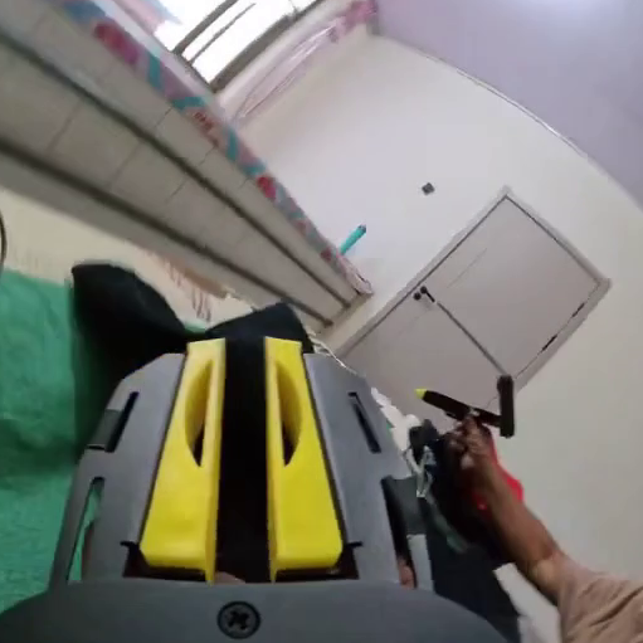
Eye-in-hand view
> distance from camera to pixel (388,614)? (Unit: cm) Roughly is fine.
Around 4cm.
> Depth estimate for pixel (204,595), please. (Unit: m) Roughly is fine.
About 0.04m.
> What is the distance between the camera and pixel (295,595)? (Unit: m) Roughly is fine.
It's 0.05m away.
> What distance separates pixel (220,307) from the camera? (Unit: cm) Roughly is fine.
81cm or so.
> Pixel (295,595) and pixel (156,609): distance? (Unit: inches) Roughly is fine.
Around 1in, point to point.
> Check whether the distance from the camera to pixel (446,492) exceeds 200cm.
no
